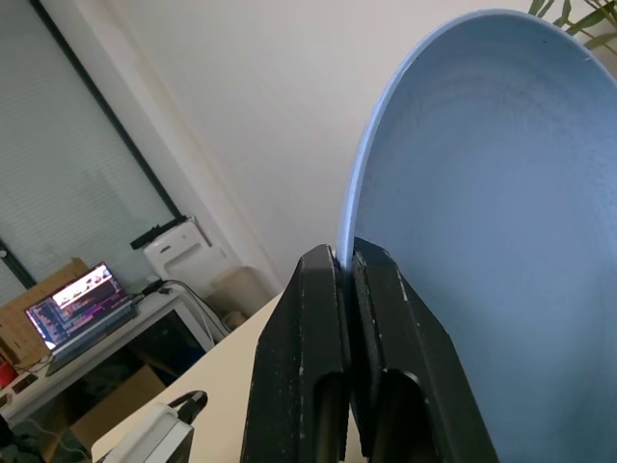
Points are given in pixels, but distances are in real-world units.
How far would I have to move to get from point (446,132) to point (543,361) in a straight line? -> My estimate is 9.3cm.
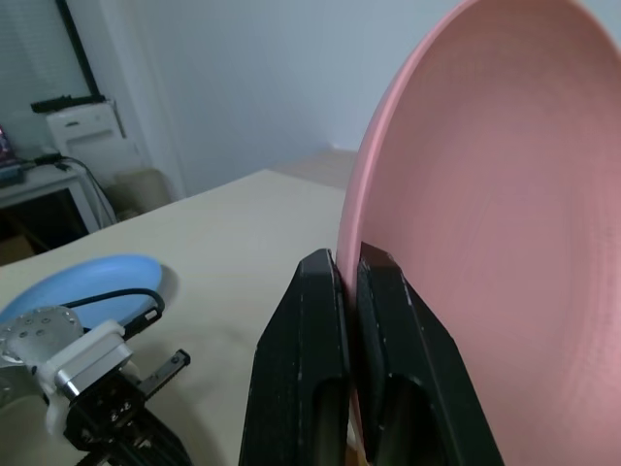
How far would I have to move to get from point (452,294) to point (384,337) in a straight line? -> My estimate is 7.3cm.
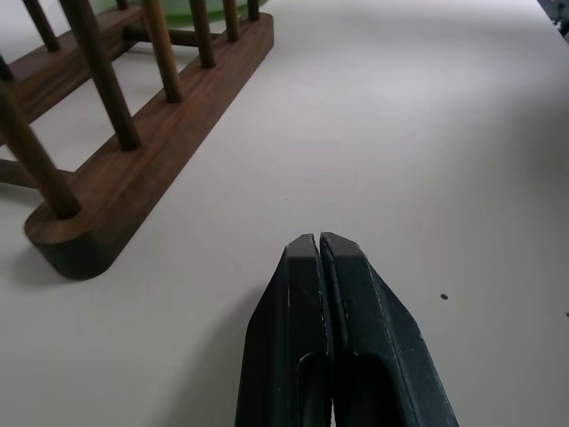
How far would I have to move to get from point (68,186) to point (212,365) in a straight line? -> My estimate is 7.4cm.
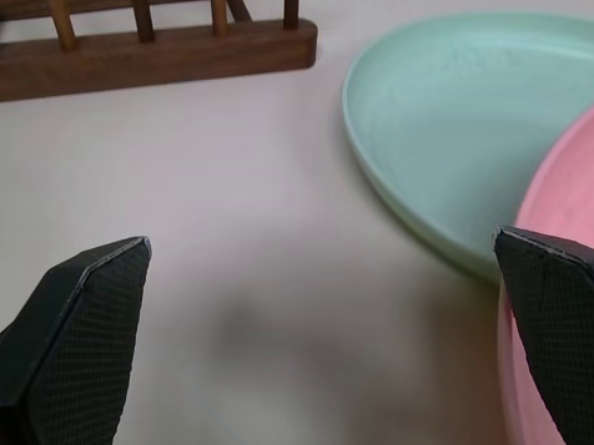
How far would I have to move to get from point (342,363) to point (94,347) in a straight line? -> My estimate is 9.0cm.
